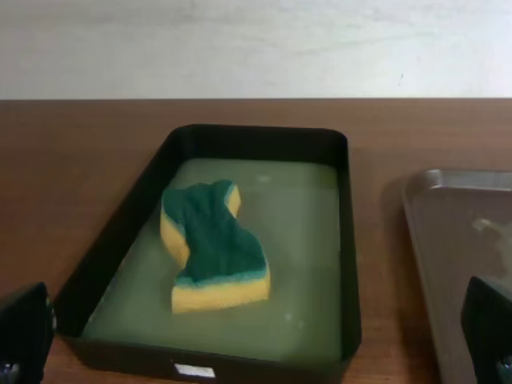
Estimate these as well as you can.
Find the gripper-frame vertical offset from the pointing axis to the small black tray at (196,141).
Move 0.12 meters down.

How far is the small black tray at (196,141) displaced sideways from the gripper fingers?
Approximately 0.07 meters to the left.

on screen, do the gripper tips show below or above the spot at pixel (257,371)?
In the picture, the gripper tips are above the spot at pixel (257,371).

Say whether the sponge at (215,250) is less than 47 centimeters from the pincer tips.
Yes.

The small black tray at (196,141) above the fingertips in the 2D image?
Yes.

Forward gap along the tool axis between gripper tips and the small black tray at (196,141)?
0.36 meters or so.

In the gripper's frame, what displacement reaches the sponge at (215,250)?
You'd move 0.03 meters to the left, 0.12 meters down and 0.17 meters forward.

